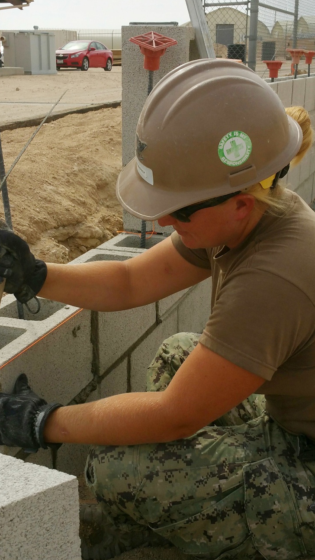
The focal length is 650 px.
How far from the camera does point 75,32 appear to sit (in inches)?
1719

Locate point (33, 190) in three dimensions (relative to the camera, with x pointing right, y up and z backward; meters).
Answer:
(-1.15, 0.83, -6.04)

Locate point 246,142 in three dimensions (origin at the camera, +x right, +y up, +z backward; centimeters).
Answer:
(24, 37, -176)

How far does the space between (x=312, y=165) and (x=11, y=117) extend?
175 inches

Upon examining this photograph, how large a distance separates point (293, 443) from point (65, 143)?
252 inches

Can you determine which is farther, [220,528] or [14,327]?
[14,327]

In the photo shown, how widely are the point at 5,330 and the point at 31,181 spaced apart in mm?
3960

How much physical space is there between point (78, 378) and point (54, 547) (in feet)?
4.18

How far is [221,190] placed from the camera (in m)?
1.75

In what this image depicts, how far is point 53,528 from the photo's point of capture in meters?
1.48

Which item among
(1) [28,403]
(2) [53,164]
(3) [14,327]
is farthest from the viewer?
(2) [53,164]

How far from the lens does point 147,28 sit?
144 inches

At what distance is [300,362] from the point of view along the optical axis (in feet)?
6.20

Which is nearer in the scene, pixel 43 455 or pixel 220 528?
pixel 220 528

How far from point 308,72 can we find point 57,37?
122ft

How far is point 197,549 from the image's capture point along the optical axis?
208 cm

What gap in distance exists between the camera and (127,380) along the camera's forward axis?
3301 mm

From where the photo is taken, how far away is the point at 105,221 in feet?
21.0

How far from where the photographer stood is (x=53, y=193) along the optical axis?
617 cm

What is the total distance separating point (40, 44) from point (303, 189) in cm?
1497

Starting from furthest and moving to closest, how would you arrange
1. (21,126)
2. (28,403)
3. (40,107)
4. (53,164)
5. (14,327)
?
(40,107)
(21,126)
(53,164)
(14,327)
(28,403)

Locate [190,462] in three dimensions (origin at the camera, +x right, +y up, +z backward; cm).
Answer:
(10, -57, -204)

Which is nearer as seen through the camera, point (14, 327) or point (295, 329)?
point (295, 329)
